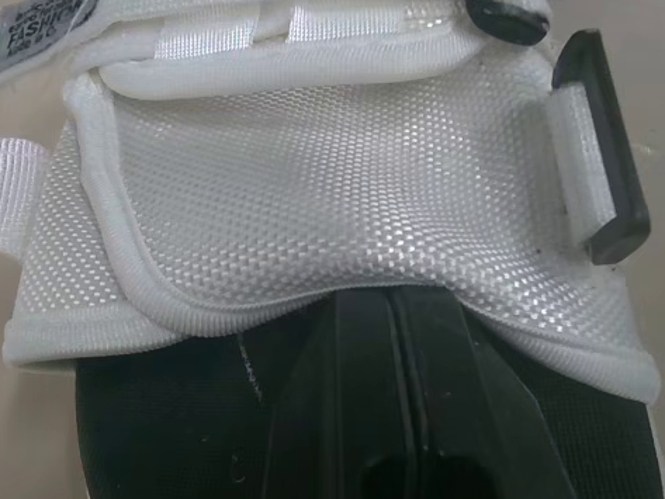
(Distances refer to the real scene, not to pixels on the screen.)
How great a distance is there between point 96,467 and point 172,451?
13 mm

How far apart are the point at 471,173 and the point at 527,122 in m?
0.014

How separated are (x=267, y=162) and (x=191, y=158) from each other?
1.5 cm

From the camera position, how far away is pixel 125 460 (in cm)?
8.6

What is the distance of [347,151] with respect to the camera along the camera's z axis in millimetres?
95

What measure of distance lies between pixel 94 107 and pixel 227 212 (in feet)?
0.120

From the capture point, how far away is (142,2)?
101 millimetres

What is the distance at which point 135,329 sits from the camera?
0.088 metres

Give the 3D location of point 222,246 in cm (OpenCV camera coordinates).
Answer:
(-1.7, 0.0, 8.5)

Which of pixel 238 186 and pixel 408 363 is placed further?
pixel 238 186

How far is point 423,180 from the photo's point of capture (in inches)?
3.62

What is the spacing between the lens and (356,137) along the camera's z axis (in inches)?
3.83

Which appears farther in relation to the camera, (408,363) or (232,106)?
(232,106)

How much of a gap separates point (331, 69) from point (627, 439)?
0.076 metres

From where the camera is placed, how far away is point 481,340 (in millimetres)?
74

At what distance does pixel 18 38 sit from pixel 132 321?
0.244 feet

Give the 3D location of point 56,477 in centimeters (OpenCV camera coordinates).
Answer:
(-4.5, 3.7, 8.9)

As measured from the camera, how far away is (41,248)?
0.312 feet

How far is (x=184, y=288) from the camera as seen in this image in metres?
0.085

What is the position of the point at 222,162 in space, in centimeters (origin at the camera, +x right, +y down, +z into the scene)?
(-1.9, -1.5, 9.7)
